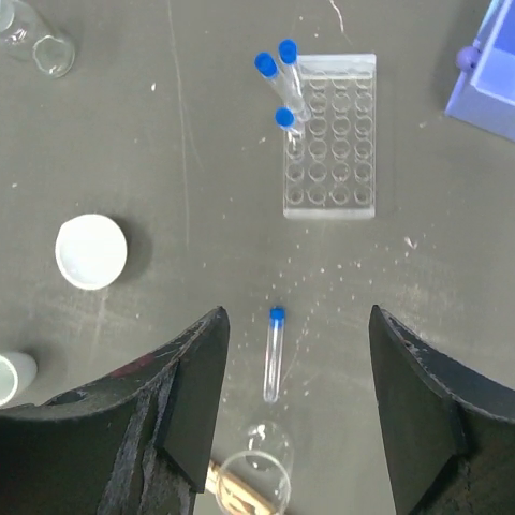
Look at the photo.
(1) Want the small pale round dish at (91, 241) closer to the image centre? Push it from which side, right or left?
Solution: left
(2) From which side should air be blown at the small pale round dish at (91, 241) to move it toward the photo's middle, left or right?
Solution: left
